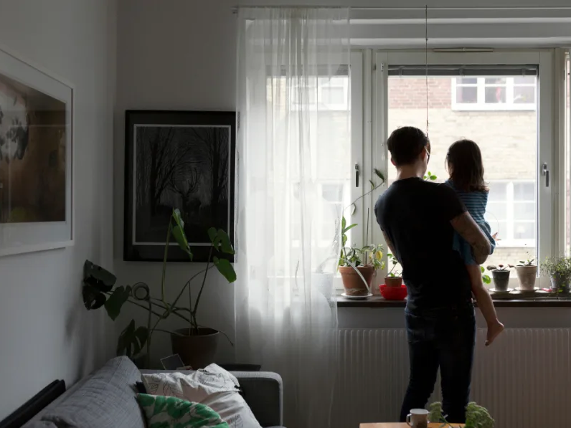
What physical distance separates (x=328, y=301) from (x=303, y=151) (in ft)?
2.48

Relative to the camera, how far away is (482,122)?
380 cm

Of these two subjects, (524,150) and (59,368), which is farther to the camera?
(524,150)

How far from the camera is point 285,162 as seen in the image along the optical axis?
338 centimetres

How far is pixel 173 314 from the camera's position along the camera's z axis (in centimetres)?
355

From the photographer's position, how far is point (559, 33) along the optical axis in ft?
11.9

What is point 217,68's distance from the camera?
139 inches

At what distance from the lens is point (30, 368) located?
2.44 m

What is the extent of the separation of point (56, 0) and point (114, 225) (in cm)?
124

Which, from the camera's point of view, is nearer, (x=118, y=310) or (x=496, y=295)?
(x=118, y=310)

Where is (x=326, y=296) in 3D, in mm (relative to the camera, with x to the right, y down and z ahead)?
(206, 411, 3368)

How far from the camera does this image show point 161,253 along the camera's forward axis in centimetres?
349

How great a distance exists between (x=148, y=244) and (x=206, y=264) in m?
0.32

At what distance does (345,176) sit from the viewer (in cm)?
342

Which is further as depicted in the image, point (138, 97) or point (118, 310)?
point (138, 97)

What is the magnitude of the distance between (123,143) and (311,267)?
3.87ft

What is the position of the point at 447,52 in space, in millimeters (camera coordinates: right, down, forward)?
(898, -896, 3747)

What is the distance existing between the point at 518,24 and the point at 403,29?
0.62 m

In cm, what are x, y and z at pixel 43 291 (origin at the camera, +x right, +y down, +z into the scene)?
(-91, 29, 256)

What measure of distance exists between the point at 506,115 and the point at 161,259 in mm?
2055

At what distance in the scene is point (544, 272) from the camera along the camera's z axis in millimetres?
3707
